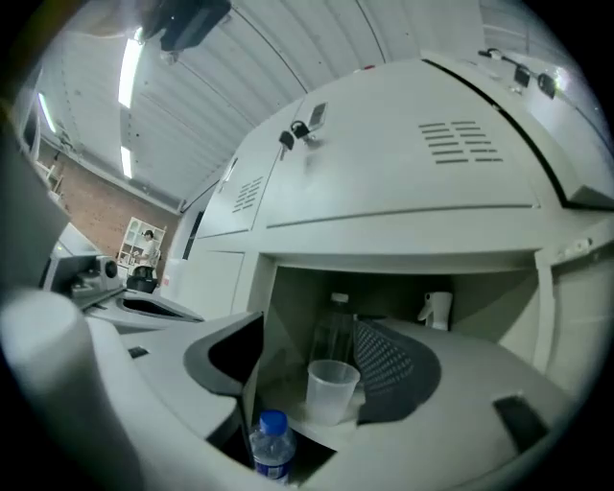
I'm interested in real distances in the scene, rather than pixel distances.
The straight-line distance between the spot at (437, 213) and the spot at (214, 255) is 29.8 cm.
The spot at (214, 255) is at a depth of 23.0 cm.
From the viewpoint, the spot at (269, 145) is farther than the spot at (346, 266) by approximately 14.9 cm.
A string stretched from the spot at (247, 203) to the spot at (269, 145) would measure 15.7 cm.
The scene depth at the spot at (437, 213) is 7.7 cm.
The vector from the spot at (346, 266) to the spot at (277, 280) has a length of 9.3 cm.
